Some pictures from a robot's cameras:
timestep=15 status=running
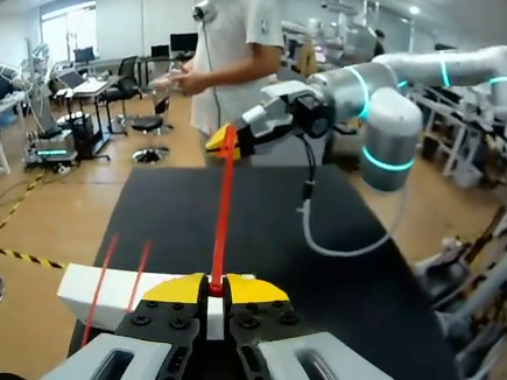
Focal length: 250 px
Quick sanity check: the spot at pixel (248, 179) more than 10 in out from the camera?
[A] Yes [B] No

A

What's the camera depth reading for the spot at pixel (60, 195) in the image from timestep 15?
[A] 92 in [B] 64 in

B

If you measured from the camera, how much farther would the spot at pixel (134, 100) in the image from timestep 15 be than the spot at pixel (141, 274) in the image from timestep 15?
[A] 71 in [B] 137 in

B

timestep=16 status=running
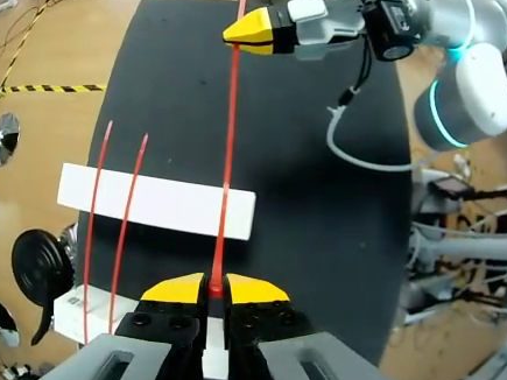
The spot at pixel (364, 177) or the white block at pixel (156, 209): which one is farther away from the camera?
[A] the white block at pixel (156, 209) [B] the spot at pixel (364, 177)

B

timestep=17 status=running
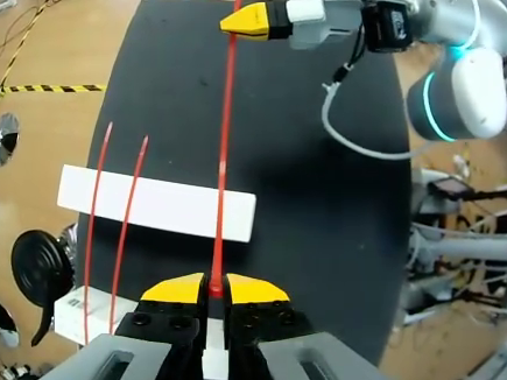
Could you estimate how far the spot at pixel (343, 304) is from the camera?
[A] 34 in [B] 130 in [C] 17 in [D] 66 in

C

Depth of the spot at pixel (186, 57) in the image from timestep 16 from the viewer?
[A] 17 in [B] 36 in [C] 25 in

A

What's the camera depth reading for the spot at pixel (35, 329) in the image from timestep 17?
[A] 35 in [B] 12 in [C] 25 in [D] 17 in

A

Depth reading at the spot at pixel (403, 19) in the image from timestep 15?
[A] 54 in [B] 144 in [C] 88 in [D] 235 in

B

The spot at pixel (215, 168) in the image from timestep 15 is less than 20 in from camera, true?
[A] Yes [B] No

B

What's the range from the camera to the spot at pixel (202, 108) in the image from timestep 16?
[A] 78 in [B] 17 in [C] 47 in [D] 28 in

B

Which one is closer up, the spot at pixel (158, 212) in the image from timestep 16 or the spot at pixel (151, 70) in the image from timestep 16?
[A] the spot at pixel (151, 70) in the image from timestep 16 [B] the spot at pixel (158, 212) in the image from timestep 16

B

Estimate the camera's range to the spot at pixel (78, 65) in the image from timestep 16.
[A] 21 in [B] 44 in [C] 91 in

B

